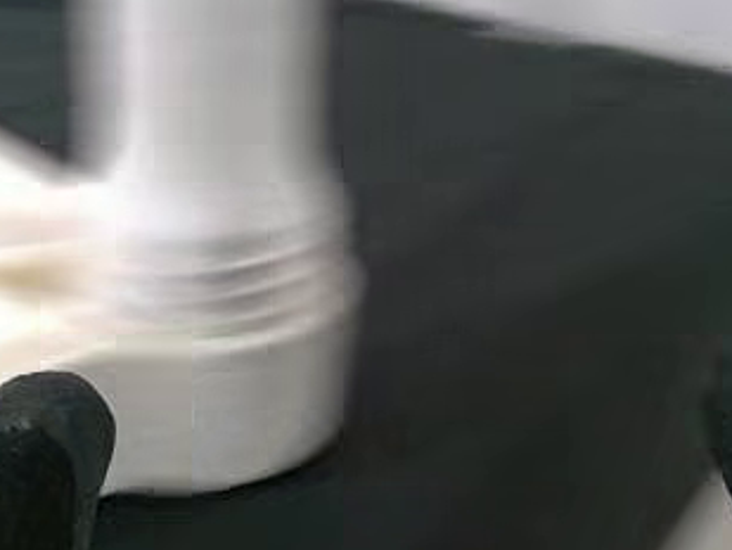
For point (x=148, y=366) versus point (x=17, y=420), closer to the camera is point (x=17, y=420).
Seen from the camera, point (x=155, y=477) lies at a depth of 20 cm.
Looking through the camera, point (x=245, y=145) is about 19 cm away.
